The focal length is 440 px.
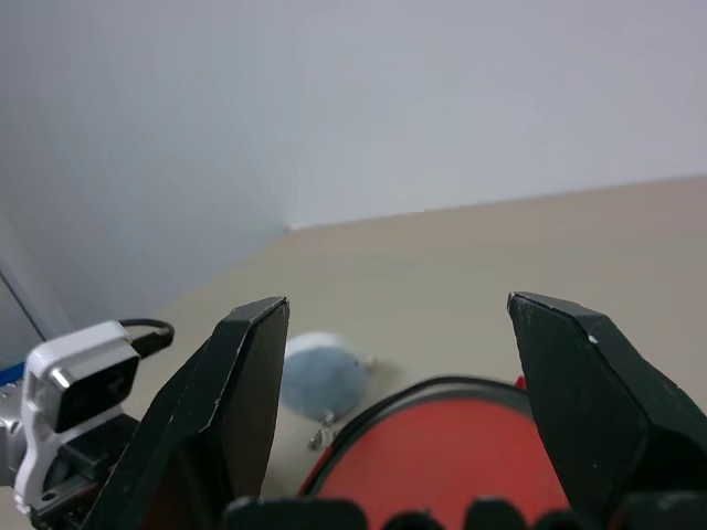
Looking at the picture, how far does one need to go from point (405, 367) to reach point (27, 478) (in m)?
0.268

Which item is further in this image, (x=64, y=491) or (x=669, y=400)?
(x=64, y=491)

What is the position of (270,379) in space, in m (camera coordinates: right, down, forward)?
(-0.015, 0.022, 0.084)

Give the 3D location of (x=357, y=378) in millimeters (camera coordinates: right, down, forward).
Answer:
(8, 90, 346)

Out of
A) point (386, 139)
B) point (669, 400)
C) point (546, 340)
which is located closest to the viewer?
point (669, 400)

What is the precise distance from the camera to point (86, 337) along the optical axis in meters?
0.224

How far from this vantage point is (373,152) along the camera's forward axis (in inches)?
32.19

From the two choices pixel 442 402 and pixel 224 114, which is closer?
pixel 442 402

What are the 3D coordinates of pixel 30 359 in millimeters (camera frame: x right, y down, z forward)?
(-156, 46, 211)

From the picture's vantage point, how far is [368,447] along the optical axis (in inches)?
11.84

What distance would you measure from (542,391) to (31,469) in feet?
0.809

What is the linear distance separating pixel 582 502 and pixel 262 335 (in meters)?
0.061

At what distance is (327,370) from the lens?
1.092ft

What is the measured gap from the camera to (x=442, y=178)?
2.530 ft

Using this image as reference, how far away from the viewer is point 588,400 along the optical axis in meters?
0.069

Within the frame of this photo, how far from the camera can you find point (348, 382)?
340 millimetres

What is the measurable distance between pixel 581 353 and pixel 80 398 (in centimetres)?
22.9

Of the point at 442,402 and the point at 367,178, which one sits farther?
the point at 367,178

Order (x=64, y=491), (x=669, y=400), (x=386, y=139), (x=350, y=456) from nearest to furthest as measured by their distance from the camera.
1. (x=669, y=400)
2. (x=64, y=491)
3. (x=350, y=456)
4. (x=386, y=139)

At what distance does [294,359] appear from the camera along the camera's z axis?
329 millimetres

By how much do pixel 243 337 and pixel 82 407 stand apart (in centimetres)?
19.7

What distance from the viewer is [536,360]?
0.088 m
